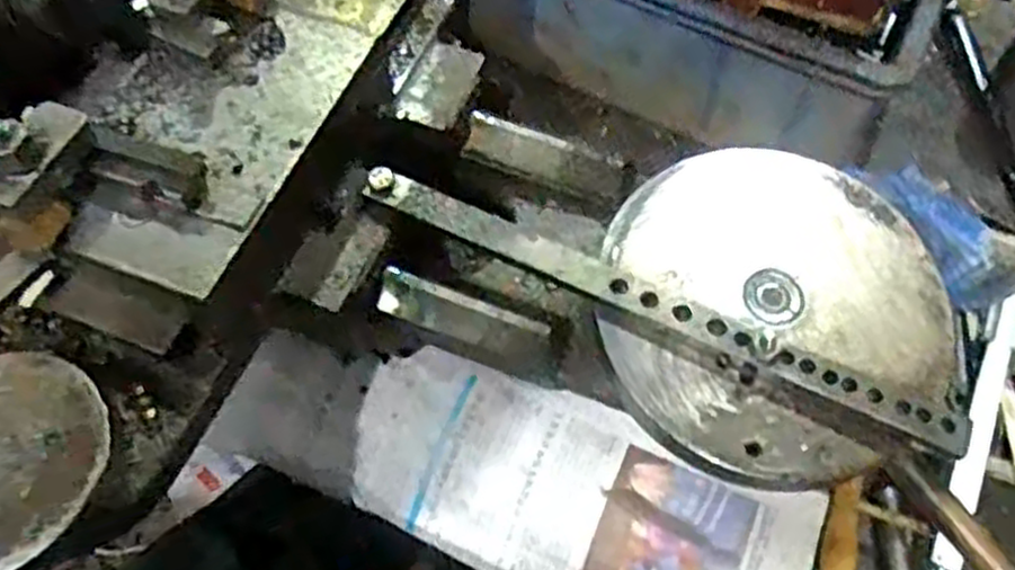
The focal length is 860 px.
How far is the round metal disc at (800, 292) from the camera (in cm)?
46.6
